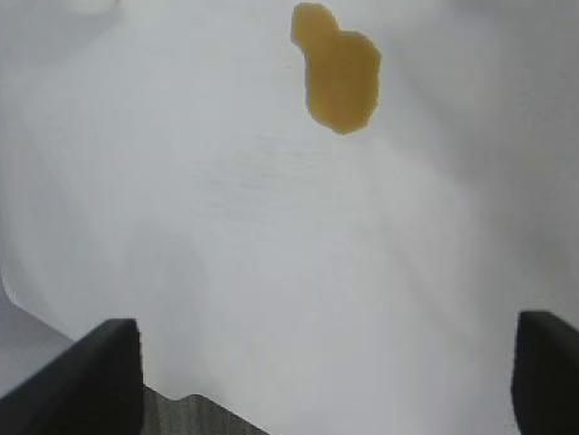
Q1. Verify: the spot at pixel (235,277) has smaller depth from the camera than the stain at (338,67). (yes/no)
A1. no

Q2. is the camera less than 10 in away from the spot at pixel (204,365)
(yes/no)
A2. no

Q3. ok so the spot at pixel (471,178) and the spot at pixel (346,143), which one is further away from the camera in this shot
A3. the spot at pixel (346,143)

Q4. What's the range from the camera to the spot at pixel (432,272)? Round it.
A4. 13 in

